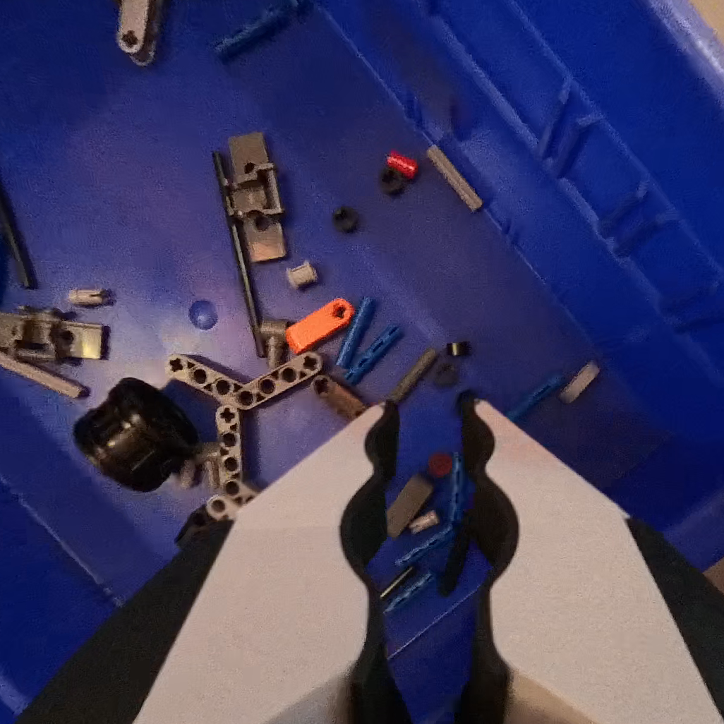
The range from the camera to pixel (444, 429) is 186 millimetres.
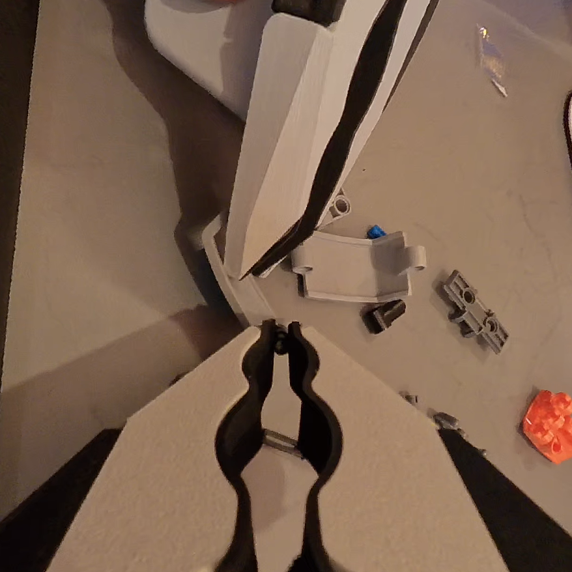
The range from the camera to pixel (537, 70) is 287 millimetres.
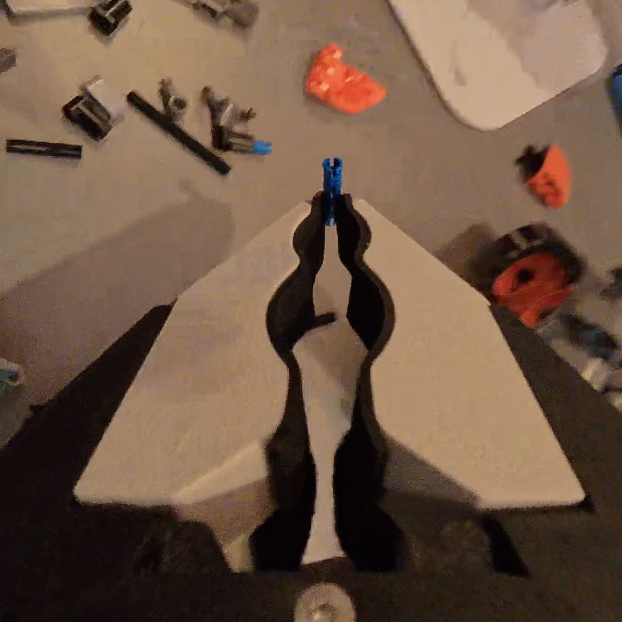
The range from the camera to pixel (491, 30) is 288 millimetres.
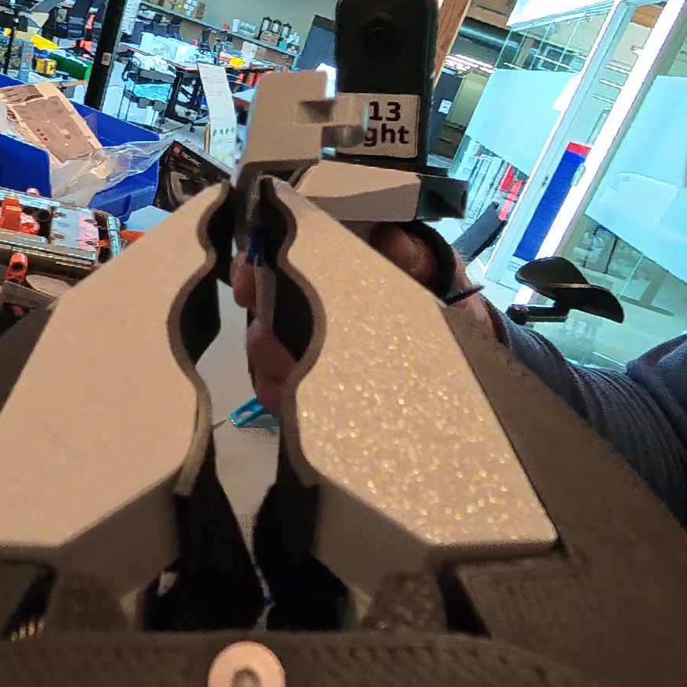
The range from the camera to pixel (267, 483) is 382 millimetres.
